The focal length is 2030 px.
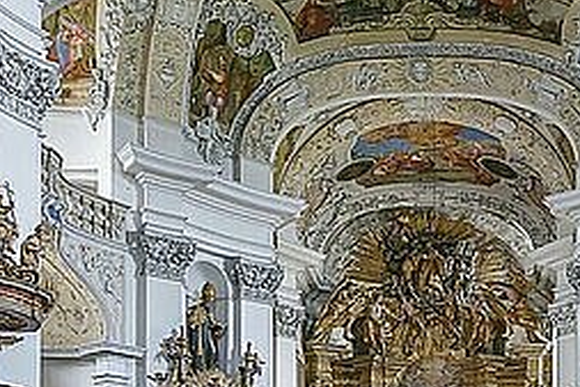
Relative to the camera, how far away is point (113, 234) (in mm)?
25224

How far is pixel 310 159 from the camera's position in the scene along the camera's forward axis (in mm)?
34416

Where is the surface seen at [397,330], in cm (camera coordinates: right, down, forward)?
(212, 271, 3990)

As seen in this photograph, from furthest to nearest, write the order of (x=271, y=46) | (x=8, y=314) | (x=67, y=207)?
(x=271, y=46) > (x=67, y=207) > (x=8, y=314)

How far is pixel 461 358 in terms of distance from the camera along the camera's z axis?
132 ft

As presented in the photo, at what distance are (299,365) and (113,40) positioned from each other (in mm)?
12349

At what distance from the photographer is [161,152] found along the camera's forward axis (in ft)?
87.7

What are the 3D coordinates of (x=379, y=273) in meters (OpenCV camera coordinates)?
(1.79, 1.61, 40.58)

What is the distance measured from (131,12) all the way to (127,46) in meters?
0.52

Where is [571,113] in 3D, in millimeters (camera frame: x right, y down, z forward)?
(4229, -1206, 30233)

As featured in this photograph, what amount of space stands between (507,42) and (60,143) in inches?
292

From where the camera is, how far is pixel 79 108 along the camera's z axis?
84.0 feet

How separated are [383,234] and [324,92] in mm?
9885

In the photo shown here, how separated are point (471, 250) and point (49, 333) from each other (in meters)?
17.1

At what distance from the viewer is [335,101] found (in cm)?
3102

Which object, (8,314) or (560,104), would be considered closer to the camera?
(8,314)

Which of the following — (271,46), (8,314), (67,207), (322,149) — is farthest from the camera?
(322,149)

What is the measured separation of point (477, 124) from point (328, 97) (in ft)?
11.9

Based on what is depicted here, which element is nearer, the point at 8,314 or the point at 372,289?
the point at 8,314

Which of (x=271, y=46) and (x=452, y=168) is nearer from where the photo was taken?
(x=271, y=46)

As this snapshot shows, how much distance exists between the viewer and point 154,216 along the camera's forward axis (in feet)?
85.6

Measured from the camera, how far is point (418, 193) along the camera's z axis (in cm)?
3936

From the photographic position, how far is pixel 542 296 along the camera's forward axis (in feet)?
127
